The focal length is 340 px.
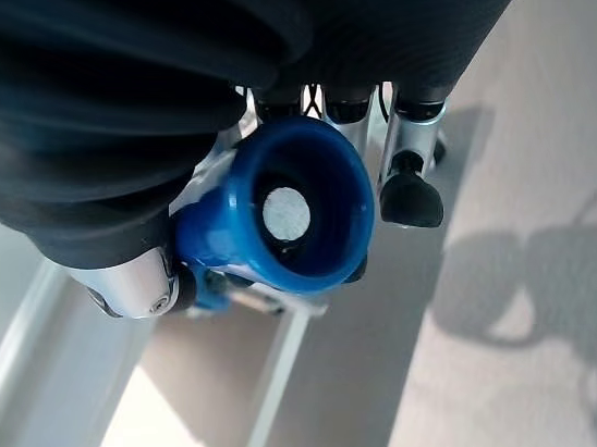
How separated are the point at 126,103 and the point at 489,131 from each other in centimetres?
70.7

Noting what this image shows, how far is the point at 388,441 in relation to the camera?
51.9cm

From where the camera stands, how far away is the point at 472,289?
0.530 meters

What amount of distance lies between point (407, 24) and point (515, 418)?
52.0 centimetres

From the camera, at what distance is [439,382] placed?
0.504 metres

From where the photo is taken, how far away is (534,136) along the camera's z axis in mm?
581

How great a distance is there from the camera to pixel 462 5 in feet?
0.242

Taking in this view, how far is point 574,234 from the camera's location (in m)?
0.478

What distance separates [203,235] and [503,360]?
0.517m

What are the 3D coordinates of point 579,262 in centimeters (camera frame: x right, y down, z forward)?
(37.5, 5.3, 45.8)

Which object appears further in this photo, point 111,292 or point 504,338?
point 504,338

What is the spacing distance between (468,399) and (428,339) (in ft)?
0.330

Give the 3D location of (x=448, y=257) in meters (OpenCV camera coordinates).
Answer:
(0.252, 0.058, 0.578)

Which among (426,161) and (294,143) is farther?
(426,161)

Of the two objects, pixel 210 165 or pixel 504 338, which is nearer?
pixel 210 165

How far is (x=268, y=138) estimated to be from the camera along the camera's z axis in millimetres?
88

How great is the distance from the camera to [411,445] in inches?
19.42
